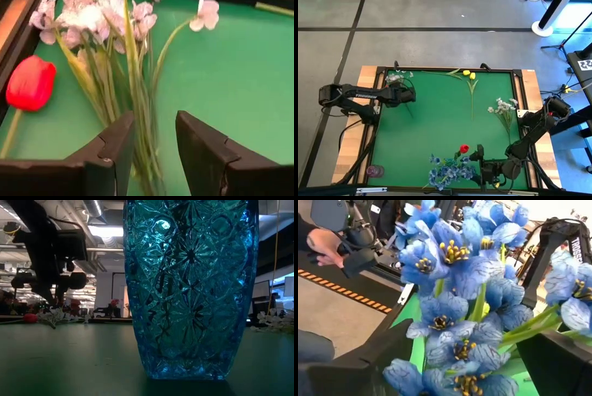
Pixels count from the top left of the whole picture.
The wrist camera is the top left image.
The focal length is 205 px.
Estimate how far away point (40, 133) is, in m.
0.174
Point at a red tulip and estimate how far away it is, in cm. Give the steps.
Position in the image: (30, 82)
Edges: (22, 110), (39, 57)
Apparent span = √((39 - 22)² + (110 - 57)²) = 56 px
True span ≈ 4.9 cm
Distance from the camera = focal length · true span / apparent span = 205 · 4.9 / 56 = 17.9 cm
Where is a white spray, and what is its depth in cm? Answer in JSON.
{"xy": [92, 16], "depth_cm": 20.7}
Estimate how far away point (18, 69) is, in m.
0.179
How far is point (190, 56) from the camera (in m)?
0.214
